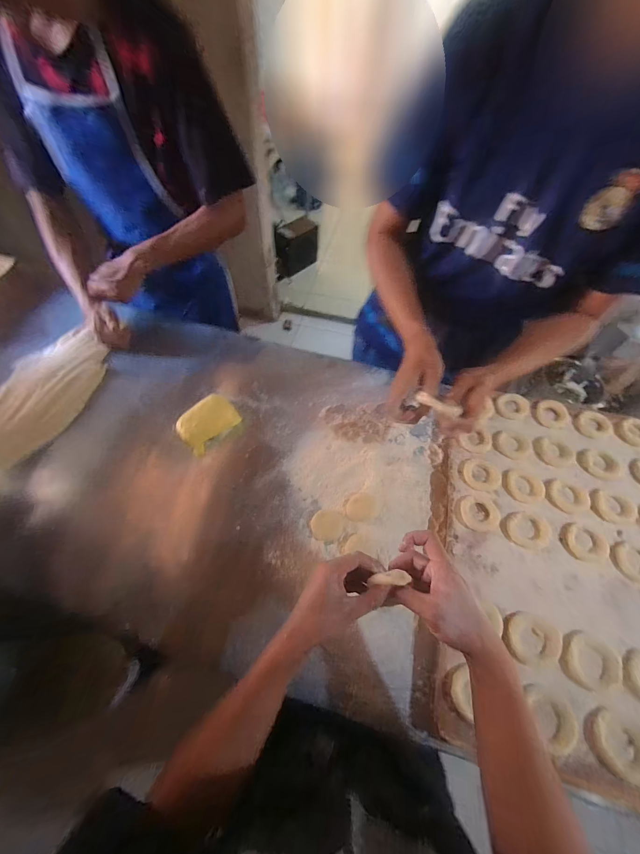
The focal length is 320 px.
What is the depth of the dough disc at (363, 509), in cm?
56.9
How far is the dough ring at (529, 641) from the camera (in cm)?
45.4
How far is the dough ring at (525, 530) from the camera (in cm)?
53.5
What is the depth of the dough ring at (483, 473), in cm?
58.4
